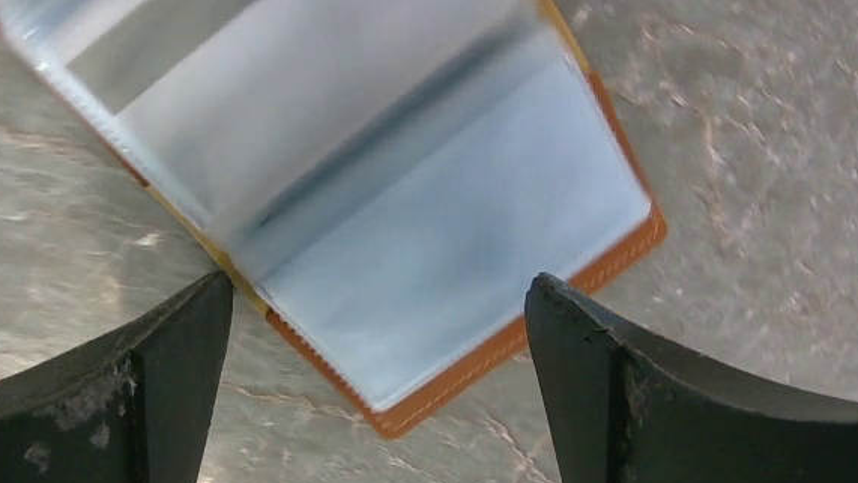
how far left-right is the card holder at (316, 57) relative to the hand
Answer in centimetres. 1.2 cm left.
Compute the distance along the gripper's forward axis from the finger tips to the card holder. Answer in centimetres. Roughly 2.5 cm.
